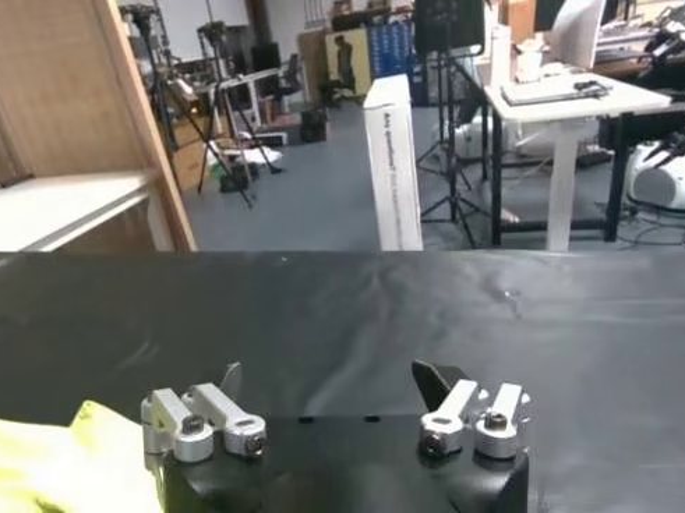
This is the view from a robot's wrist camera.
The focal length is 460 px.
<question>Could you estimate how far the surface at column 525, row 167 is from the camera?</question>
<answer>Looks like 333.6 cm.</answer>
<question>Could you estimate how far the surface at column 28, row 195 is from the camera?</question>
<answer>Looks like 129.3 cm.</answer>
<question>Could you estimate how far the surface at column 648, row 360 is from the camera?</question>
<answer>Looks like 38.0 cm.</answer>
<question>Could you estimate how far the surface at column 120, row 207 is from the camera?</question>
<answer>Looks like 119.9 cm.</answer>
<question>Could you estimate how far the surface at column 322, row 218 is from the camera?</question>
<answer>Looks like 307.9 cm.</answer>
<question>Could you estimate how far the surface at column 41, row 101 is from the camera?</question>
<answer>Looks like 156.3 cm.</answer>
